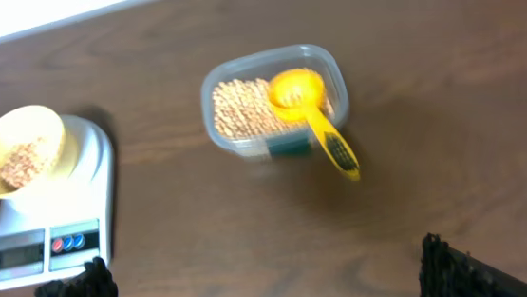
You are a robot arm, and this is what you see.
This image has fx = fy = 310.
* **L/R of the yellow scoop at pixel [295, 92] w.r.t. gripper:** right
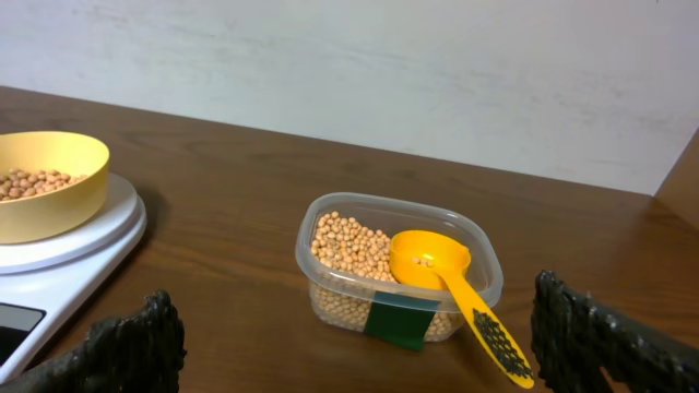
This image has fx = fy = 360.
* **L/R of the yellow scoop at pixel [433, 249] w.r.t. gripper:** right
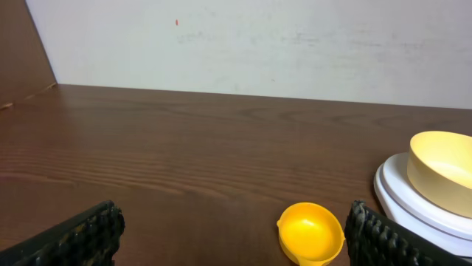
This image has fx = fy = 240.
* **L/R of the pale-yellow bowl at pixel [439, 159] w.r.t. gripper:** right
